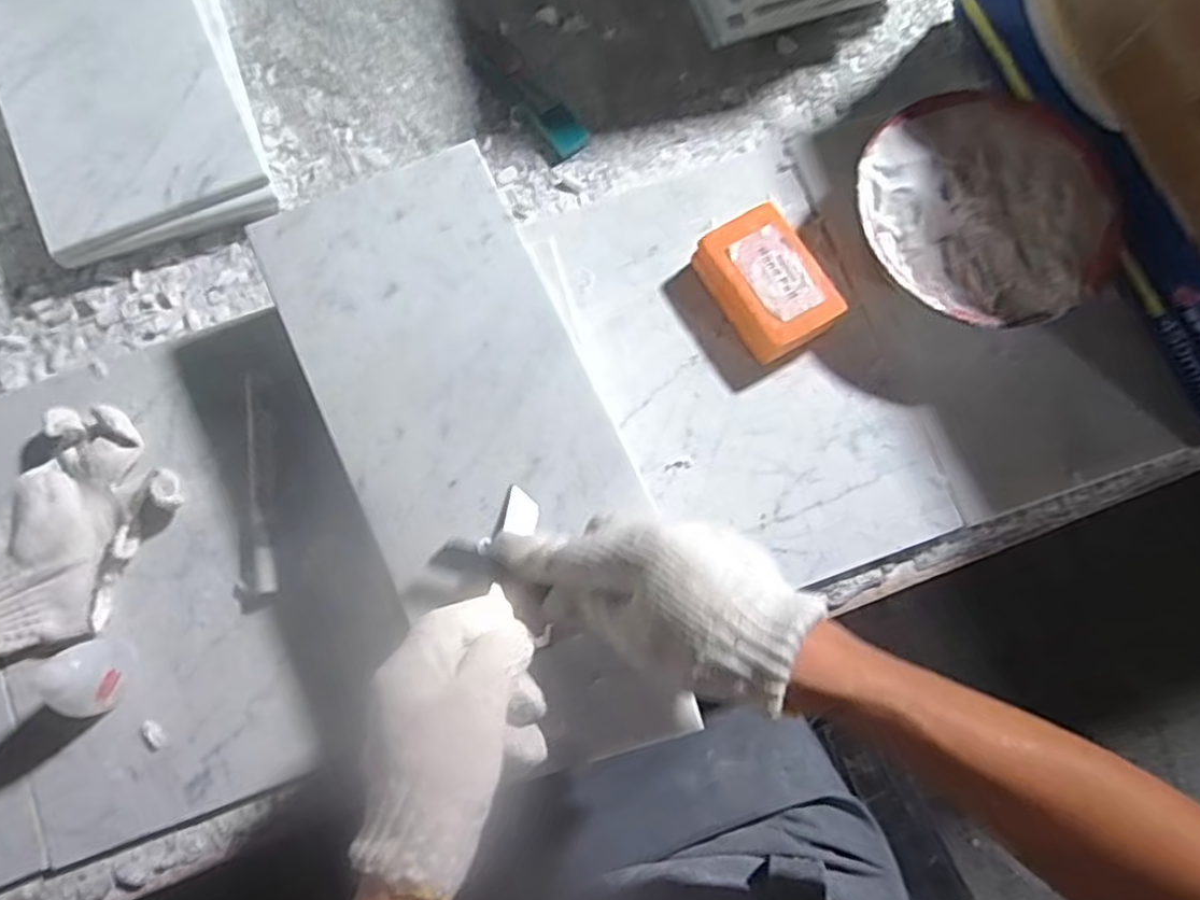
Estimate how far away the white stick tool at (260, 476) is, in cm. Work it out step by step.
Edges: (259, 384), (263, 604)
Real size across the view ≈ 14.1 cm
Size in pixels = √((263 - 259)² + (604 - 384)²) = 220 px
Focal length ≈ 740 px
Depth = focal length · real size / size in pixels = 740 · 14.1 / 220 = 47.4 cm
